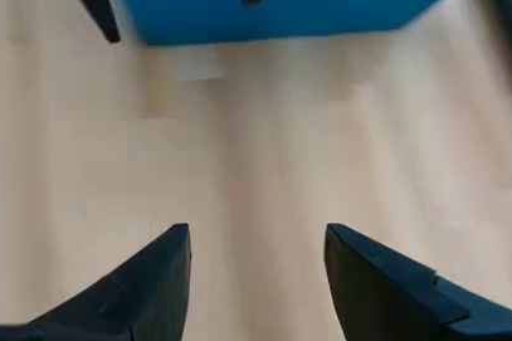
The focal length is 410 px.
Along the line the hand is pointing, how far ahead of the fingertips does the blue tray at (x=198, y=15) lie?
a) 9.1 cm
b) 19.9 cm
b) 19.9 cm
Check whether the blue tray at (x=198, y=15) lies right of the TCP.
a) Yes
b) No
b) No
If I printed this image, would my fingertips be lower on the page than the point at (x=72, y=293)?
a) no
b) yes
a) no
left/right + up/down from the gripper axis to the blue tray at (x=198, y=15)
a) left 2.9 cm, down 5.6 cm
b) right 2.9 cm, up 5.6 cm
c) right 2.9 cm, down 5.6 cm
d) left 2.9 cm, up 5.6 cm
d) left 2.9 cm, up 5.6 cm
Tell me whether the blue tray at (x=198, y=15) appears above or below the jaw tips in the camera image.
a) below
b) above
b) above
